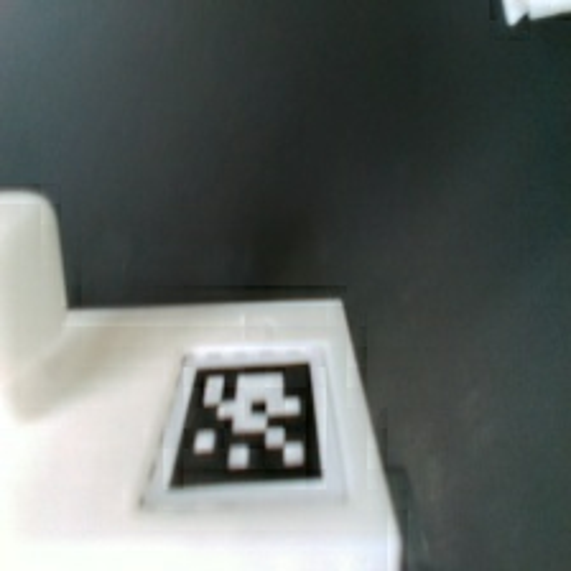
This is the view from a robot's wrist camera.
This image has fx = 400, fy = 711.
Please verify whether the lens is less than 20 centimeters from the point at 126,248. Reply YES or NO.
YES
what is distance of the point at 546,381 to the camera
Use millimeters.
127 millimeters, roughly.
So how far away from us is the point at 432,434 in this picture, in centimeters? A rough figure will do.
Somewhere near 13 centimeters.
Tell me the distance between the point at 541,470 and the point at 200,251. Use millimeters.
That's roughly 116 millimeters.
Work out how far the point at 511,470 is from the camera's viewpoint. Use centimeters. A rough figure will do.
That's 13 centimeters.
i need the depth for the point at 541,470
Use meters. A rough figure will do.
The depth is 0.13 meters.
